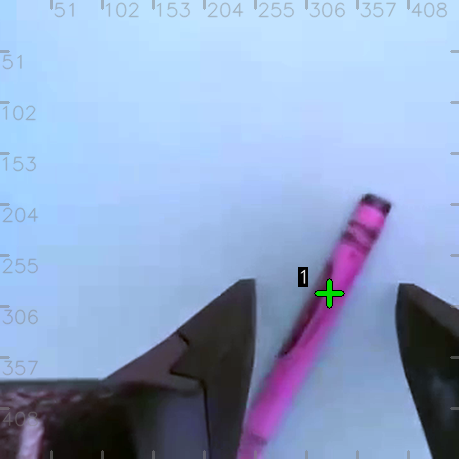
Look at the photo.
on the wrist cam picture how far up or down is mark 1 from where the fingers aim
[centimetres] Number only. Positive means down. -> -0.4
